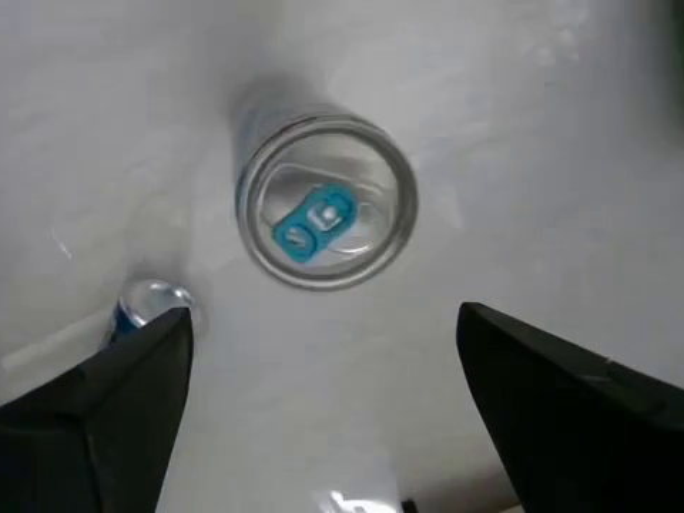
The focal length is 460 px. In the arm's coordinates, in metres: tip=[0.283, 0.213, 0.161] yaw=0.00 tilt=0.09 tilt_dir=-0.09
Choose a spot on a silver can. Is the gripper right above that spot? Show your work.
Silver can: pixel (328, 191)
Spot straight below the gripper: (308, 283)
Error right in the image ≈ 0.004 m
Error up in the image ≈ 0.028 m
Image right, in the arm's axes = (cos(yaw), sin(yaw)) = (cos(0.00), sin(0.00)) = (1.000, 0.000)
Image up, in the arm's axes = (-sin(yaw), cos(yaw)) = (0.000, 1.000)
Move = error right · image right + error up · image up = 0.004 · (1.000, 0.000) + 0.028 · (0.000, 1.000) = (0.004, 0.028) m
New position = tip + move = (0.283, 0.213) + (0.004, 0.028) = (0.287, 0.241) m
Length of the move = √(0.004² + 0.028²) = 0.028 m
Lined up (within 0.02 m)? 0.028 ≥ 0.02, so no
